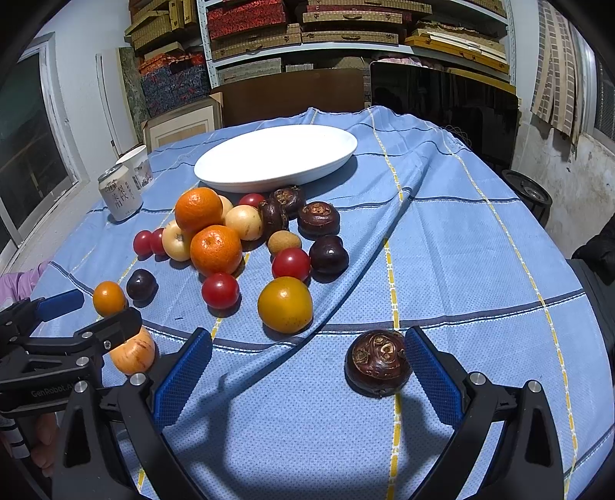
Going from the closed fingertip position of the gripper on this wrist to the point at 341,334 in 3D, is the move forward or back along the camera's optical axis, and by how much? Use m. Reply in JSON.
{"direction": "forward", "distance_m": 0.029}

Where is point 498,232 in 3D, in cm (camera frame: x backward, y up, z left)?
(-20.6, 3.4, -21.8)

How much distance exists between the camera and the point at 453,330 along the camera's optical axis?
0.146 metres

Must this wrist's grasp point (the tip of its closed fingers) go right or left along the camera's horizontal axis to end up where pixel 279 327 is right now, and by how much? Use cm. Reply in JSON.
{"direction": "left", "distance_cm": 2.0}

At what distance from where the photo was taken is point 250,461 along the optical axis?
0.101 metres

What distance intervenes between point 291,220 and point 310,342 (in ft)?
0.459

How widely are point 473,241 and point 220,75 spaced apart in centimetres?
157.0

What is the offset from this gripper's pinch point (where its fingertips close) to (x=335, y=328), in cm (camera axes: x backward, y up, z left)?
(-3.3, -1.0, -1.8)

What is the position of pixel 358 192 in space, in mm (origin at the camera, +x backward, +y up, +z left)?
(-279, 86, -61)

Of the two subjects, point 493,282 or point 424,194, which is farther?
point 424,194

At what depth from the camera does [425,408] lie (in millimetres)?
113

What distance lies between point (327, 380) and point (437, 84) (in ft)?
9.464

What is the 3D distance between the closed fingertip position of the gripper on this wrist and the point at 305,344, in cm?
3.3

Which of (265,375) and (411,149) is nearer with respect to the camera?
(265,375)

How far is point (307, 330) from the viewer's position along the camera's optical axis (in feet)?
0.506

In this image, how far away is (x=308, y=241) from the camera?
8.94 inches

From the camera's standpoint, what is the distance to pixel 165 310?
0.602 feet

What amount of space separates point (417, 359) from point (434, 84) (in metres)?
2.890

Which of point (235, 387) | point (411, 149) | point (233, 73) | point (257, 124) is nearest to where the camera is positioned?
point (235, 387)

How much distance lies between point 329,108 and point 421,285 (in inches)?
51.24

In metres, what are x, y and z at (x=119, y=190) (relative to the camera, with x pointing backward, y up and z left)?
(-0.279, 0.116, 0.307)

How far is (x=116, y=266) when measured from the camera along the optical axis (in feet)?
0.765

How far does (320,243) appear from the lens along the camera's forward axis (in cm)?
18.8

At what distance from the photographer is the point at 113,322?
0.331ft

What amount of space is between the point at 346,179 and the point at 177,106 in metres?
1.616

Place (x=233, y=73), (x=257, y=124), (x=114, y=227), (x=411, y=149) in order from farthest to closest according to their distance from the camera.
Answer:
(x=233, y=73) → (x=257, y=124) → (x=411, y=149) → (x=114, y=227)

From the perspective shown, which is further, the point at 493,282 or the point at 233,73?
the point at 233,73
